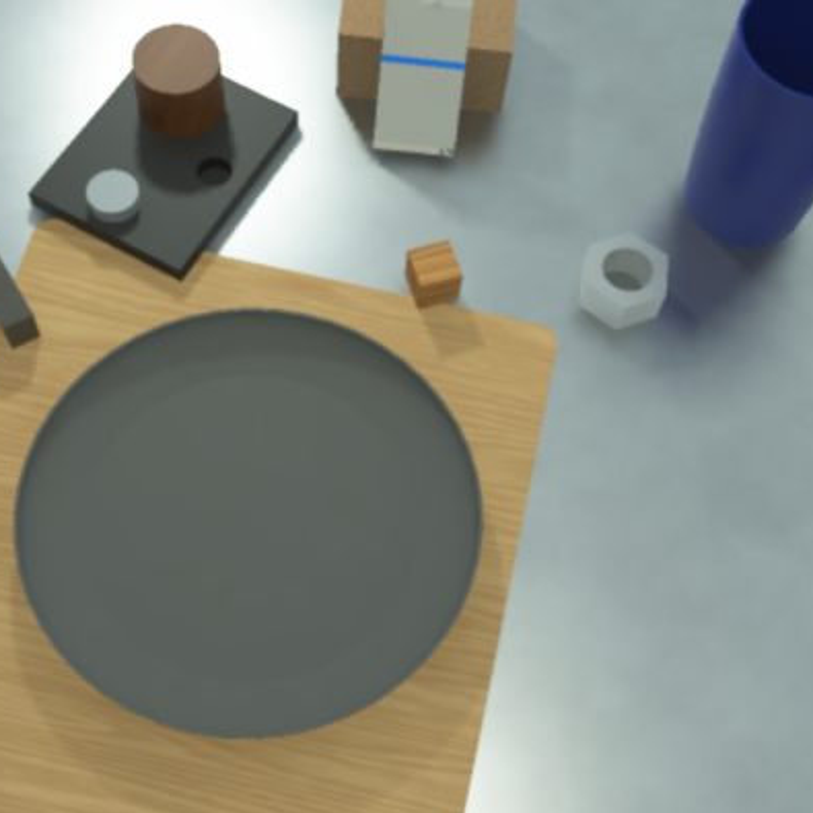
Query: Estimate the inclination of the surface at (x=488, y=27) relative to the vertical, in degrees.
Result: 90
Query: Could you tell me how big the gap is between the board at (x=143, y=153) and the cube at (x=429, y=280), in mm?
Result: 92
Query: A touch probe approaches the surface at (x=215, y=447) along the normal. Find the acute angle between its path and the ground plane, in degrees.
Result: 90
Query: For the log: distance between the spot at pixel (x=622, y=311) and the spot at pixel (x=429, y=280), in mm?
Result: 94
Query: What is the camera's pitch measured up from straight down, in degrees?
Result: 28
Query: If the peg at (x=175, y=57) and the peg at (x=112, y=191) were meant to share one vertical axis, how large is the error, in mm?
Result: 69
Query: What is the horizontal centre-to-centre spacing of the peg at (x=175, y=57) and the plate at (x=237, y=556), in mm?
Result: 234
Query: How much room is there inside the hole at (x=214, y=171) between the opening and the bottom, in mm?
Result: 9
